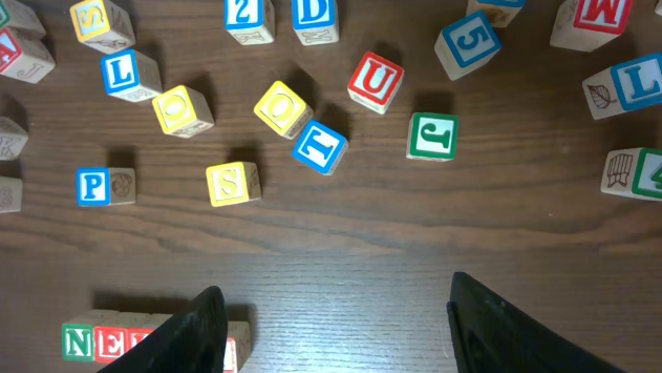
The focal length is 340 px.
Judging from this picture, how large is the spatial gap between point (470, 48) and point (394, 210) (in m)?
0.12

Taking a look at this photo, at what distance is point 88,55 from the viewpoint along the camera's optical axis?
0.30 m

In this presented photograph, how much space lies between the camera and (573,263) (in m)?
0.25

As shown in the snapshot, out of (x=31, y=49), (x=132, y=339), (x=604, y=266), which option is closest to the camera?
(x=604, y=266)

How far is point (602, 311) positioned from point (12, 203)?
495 mm

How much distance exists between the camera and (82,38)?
0.875 feet

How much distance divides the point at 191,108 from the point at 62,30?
16.8 centimetres

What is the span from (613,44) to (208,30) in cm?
30.8

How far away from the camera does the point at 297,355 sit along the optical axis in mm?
278

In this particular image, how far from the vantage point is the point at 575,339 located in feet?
0.82

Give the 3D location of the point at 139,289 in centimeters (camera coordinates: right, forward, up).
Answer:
(-16.9, 29.7, -9.1)

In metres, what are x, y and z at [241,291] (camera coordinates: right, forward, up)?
(-0.075, 0.284, -0.088)

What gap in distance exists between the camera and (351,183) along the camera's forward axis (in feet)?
0.88

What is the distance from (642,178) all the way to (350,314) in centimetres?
21.7

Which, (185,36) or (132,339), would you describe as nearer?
(132,339)

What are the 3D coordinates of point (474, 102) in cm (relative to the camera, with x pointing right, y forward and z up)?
(10.8, 25.5, 6.3)

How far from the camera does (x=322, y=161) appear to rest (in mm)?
241

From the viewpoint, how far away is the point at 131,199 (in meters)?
0.29

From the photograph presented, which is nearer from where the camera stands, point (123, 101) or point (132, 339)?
point (132, 339)

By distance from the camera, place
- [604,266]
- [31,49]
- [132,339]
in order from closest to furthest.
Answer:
[604,266] < [132,339] < [31,49]

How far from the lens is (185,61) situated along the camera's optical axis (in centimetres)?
28.6

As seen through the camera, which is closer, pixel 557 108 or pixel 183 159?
pixel 557 108

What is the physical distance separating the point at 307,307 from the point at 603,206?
0.23 meters
